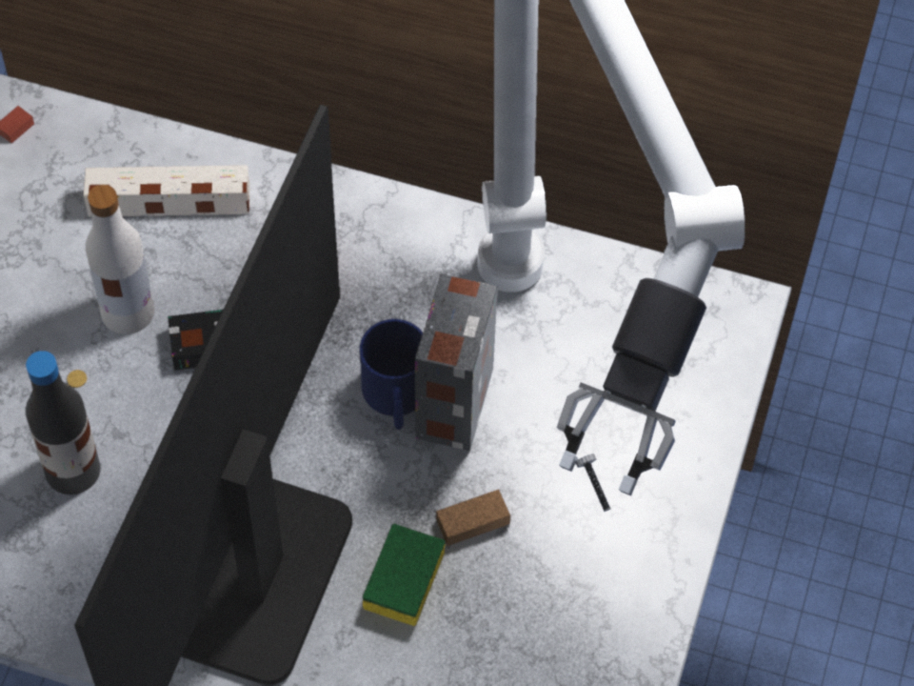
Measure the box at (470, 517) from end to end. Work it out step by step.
Real size ≈ 7.4 cm
Edges: (440, 529), (506, 505)
Apparent size = √((506 − 440)² + (529 − 505)²) = 70 px
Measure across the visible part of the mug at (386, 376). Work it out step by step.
Real size ≈ 10.5 cm
Edges: (383, 414), (393, 319)
Apparent size = √((393 − 383)² + (414 − 319)²) = 96 px
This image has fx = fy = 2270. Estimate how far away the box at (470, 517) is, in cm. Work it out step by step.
Depth = focal length × real size ÷ apparent size = 2270 × 7.4 ÷ 70 = 240.0 cm
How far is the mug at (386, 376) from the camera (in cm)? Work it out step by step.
Depth = focal length × real size ÷ apparent size = 2270 × 10.5 ÷ 96 = 248.3 cm
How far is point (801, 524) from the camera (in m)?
3.262
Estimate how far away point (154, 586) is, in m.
2.020
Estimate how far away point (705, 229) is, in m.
2.024
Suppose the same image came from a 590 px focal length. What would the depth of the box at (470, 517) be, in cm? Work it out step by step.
Depth = focal length × real size ÷ apparent size = 590 × 7.4 ÷ 70 = 62.4 cm
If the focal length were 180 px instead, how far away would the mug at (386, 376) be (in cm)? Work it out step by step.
Depth = focal length × real size ÷ apparent size = 180 × 10.5 ÷ 96 = 19.7 cm
